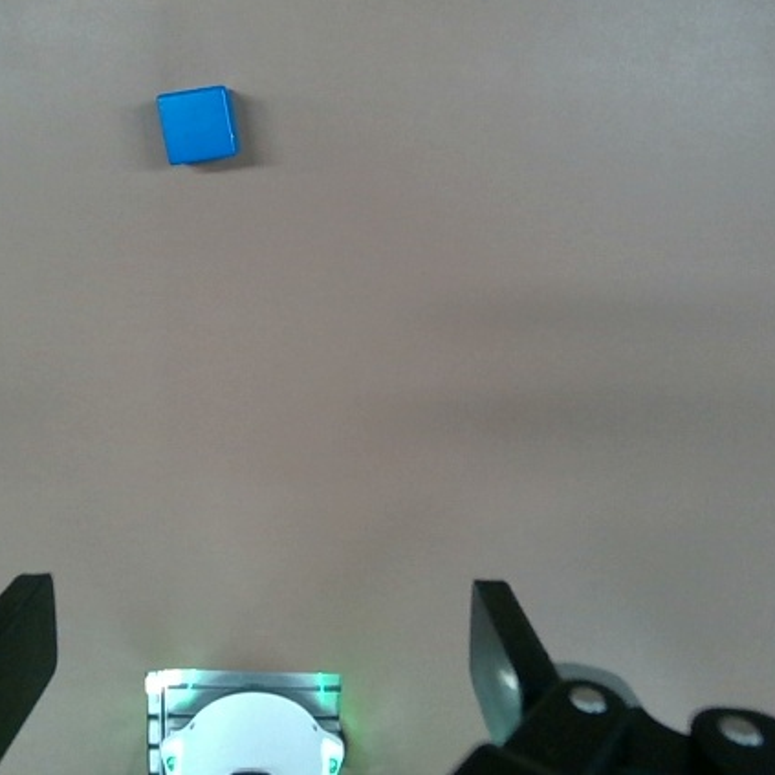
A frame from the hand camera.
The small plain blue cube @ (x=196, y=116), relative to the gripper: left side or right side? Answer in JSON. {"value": "left"}
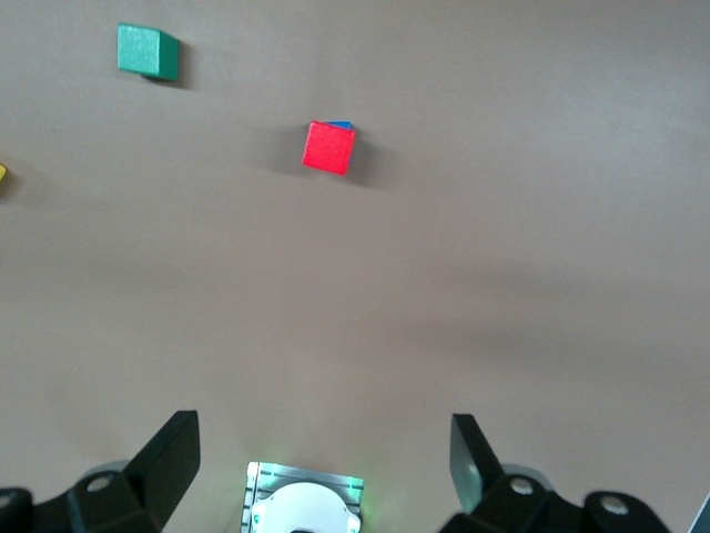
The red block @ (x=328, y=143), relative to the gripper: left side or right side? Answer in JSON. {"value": "left"}
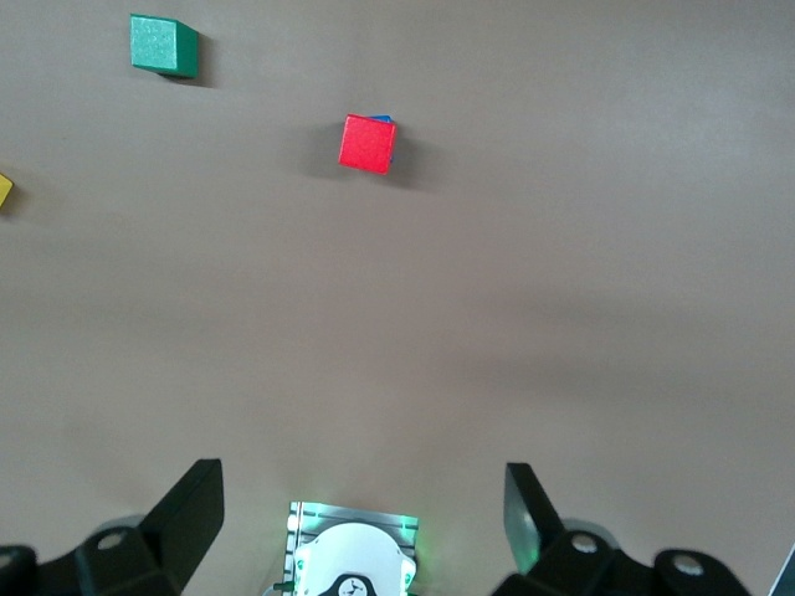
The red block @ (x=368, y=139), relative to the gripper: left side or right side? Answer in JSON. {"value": "left"}
